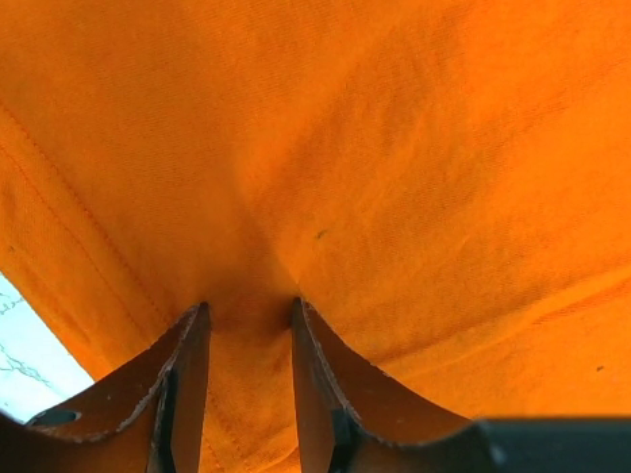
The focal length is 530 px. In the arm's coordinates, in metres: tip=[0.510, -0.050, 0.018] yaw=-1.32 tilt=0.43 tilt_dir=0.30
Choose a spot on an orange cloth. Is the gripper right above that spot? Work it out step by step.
Orange cloth: at (406, 125)
Going straight down, the gripper lands at: (247, 314)
Offset right in the picture ≈ 0.037 m
Offset up in the picture ≈ 0.053 m
Picture right, in the arm's axes = (cos(yaw), sin(yaw)) = (cos(-1.32), sin(-1.32)) = (0.248, -0.969)
Picture up, in the arm's axes = (-sin(yaw), cos(yaw)) = (0.969, 0.248)
Move = offset right * picture right + offset up * picture up = 0.037 * (0.248, -0.969) + 0.053 * (0.969, 0.248) = (0.061, -0.023) m
Target = tip + move = (0.510, -0.050) + (0.061, -0.023) = (0.571, -0.073) m
Distance to move = sqrt(0.061^2 + (-0.023)^2) = 0.065 m
Lined up (within 0.02 m)? 0.065 >= 0.02, so no
